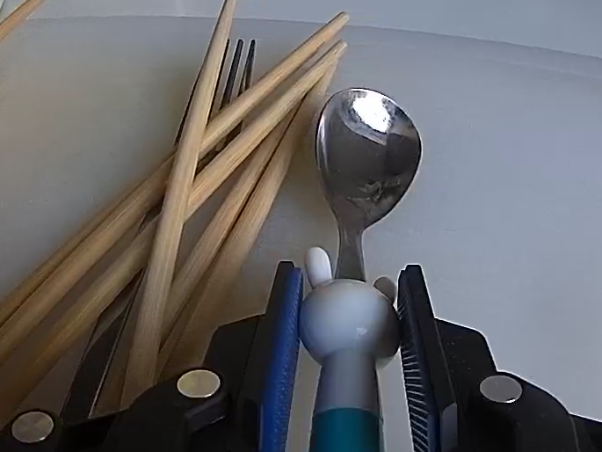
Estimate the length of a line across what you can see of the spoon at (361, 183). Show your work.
Physical size ≈ 2.5 cm
Opposite edges: (322, 183), (411, 183)
Size in the image = 411 - 322 = 89 px
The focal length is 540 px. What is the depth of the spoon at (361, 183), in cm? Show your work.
Distance from the camera = focal length · physical size / size in the image = 540 · 2.5 / 89 = 15.2 cm
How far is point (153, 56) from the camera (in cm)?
22.2
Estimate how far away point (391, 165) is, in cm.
15.6
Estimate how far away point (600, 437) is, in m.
0.07
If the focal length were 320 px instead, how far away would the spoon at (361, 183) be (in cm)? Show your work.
Distance from the camera = focal length · physical size / size in the image = 320 · 2.5 / 89 = 9.0 cm
